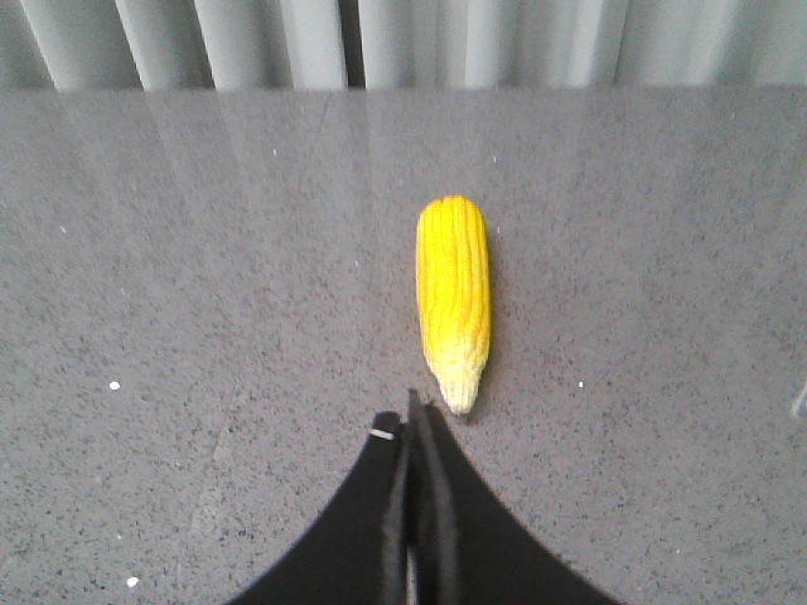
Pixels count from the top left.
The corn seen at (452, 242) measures 0.045 m across.
